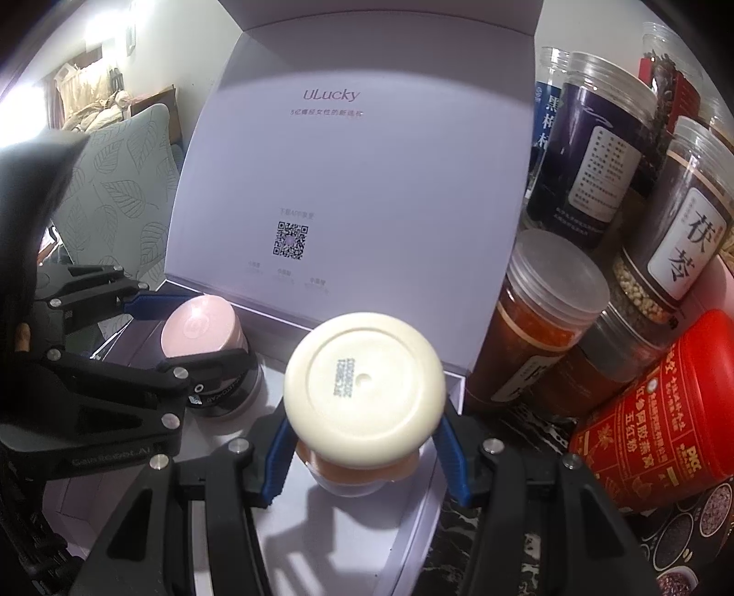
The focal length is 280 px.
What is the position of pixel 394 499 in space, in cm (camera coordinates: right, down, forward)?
(1.8, 11.0, 14.4)

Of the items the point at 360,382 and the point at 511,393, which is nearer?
the point at 360,382

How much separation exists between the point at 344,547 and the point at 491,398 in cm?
13.2

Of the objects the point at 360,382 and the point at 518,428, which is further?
the point at 518,428

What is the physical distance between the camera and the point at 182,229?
162 mm

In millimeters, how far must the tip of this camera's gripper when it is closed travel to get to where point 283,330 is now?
66

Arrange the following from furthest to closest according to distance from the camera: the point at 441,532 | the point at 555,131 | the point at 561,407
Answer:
the point at 561,407 > the point at 441,532 > the point at 555,131

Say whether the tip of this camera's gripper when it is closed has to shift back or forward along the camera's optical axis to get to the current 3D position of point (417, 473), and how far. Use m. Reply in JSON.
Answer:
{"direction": "forward", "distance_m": 0.022}

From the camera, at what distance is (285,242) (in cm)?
14.4

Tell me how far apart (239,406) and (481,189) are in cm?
18.6

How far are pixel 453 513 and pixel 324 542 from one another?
0.081m

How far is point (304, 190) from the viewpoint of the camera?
0.136 meters

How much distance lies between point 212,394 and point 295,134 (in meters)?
0.158

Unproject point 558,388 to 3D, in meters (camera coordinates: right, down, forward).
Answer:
(0.129, 0.048, 0.152)

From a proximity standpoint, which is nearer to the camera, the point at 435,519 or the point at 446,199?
the point at 435,519

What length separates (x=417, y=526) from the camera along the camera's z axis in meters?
0.108

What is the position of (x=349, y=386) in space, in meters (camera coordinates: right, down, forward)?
(-0.005, 0.020, 0.082)

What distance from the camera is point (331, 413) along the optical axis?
3.04 inches

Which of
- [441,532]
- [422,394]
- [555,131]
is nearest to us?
[422,394]

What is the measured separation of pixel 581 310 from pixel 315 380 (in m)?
0.115

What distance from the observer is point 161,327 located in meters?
0.180

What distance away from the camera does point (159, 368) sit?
0.098 metres

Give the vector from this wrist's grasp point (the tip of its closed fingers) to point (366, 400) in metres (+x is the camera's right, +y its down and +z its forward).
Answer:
(-0.001, -0.012, -0.050)

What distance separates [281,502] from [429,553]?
0.317ft

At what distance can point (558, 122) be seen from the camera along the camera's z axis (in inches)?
3.95

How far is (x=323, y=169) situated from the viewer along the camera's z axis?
13.1 cm

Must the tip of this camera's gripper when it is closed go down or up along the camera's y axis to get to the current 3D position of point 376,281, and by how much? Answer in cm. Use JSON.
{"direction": "up", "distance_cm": 5.4}
